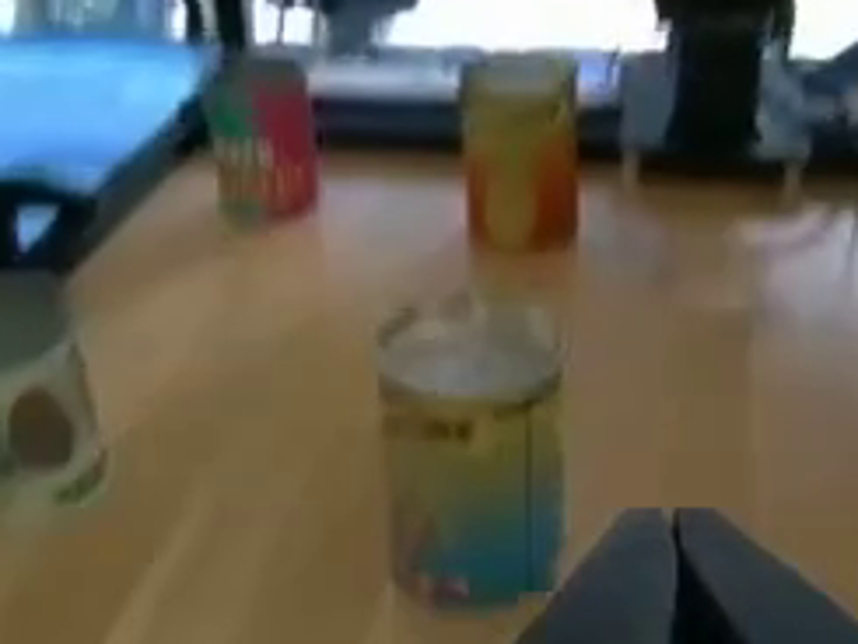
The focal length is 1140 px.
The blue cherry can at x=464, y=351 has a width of 6.0cm.
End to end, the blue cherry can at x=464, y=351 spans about 11.4cm.
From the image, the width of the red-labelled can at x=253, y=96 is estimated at 6.3cm.
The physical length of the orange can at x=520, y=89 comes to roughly 11.0cm.
